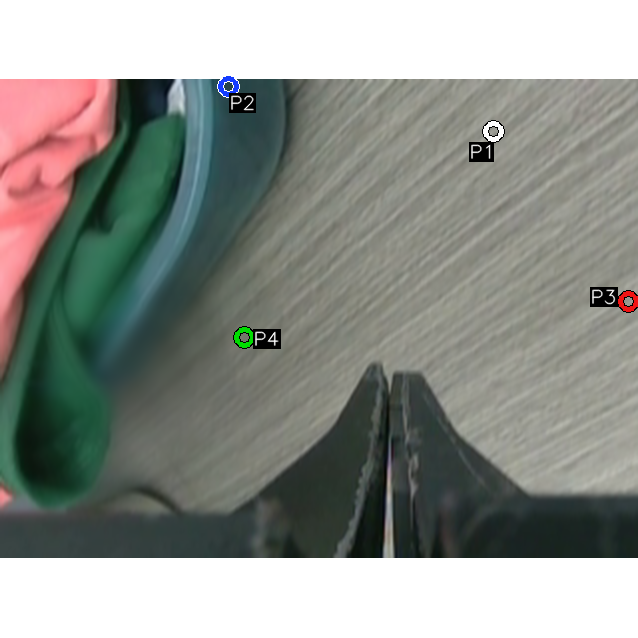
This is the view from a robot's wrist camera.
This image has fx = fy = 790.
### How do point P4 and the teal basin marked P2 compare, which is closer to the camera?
teal basin marked P2

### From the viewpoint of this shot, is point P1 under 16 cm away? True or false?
false

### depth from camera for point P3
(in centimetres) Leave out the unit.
24.4

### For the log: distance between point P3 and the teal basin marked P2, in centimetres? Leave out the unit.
14.8

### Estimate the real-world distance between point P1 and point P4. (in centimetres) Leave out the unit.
15.5

